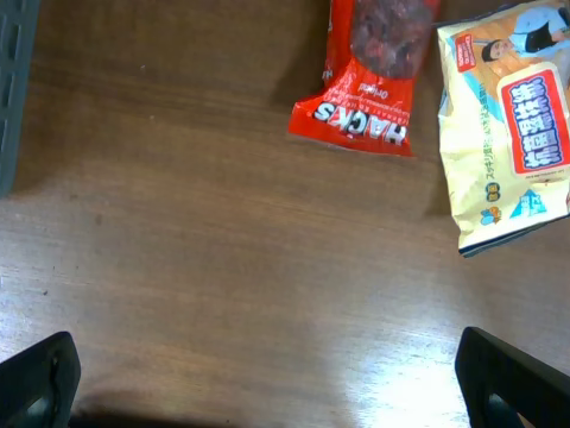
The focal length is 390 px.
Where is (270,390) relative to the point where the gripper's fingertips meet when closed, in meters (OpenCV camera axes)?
(-0.012, 0.151, 0.307)

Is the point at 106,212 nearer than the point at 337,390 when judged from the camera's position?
Yes

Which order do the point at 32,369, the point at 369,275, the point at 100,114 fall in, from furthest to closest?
the point at 369,275 > the point at 100,114 > the point at 32,369

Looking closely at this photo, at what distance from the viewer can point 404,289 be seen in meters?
0.402

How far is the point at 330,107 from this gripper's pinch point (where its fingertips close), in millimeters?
279

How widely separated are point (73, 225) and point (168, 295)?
0.113m

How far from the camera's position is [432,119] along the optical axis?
38.3 cm

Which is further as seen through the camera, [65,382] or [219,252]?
[219,252]

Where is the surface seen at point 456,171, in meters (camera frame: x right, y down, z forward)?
(0.160, -0.039, 0.365)

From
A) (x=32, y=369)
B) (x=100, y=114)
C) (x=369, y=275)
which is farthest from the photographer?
(x=369, y=275)

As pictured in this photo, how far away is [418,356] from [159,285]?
0.280 m

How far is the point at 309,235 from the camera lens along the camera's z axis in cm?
38.5

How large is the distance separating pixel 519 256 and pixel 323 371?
238 mm

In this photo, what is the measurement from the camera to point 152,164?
14.22 inches

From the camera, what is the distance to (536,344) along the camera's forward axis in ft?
1.396

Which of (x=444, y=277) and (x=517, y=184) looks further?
(x=444, y=277)

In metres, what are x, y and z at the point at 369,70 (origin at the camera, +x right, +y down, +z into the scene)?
(0.072, -0.122, 0.331)

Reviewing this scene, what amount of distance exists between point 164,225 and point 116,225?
4.5 cm

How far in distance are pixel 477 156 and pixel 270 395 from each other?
12.34 inches

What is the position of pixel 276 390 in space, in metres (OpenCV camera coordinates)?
(-0.010, 0.185, 0.403)

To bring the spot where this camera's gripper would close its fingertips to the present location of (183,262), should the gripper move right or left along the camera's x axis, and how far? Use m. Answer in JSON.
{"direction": "left", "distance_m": 0.096}

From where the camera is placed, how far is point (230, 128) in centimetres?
36.4

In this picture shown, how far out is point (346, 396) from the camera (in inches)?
16.20

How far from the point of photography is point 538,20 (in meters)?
0.342

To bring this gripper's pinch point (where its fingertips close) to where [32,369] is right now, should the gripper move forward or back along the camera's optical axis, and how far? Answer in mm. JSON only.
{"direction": "back", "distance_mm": 20}

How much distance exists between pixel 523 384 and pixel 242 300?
1.081 ft

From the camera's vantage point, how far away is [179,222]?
1.217 ft
